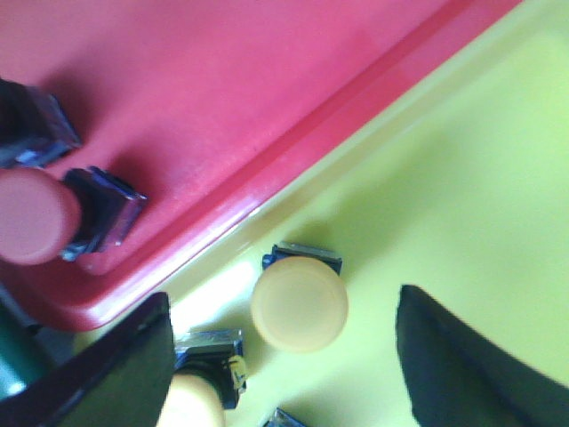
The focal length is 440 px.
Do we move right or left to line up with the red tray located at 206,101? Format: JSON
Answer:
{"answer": "left"}
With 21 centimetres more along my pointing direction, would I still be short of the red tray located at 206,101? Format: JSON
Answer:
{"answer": false}
